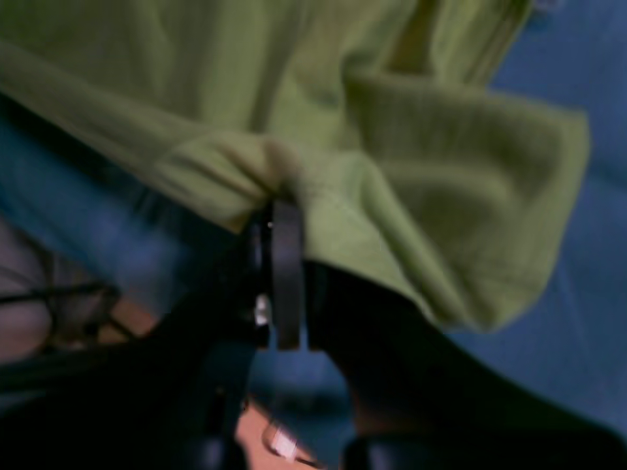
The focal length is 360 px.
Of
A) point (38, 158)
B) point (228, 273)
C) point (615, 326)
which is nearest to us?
point (228, 273)

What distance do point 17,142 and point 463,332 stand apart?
40.2cm

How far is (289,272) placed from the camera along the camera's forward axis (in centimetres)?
9.0

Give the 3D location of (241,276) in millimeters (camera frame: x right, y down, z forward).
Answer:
(-16, 9, 81)

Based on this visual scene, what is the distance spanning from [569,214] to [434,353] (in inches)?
4.39

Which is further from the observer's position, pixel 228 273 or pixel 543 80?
pixel 543 80

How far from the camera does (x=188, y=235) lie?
22.8cm

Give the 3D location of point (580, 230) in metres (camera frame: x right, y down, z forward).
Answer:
(0.102, -0.002, 0.141)

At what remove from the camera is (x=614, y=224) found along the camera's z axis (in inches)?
5.57

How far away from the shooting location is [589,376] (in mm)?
138

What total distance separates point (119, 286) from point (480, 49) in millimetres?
260

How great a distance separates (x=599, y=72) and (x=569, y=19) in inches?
1.10

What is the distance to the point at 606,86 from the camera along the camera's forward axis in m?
0.149

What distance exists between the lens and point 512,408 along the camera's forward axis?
1.94 inches

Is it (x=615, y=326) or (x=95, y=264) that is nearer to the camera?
(x=615, y=326)

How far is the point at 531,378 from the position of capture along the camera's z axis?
145 mm

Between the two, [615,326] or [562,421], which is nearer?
[562,421]

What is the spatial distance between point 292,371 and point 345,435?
0.127 feet

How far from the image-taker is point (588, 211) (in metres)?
0.142

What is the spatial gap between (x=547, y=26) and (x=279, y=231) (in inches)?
6.27

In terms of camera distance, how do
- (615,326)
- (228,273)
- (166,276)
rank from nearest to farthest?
(228,273) → (615,326) → (166,276)

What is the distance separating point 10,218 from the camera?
332 mm

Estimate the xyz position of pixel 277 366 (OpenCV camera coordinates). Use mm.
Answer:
(-19, 69, 187)
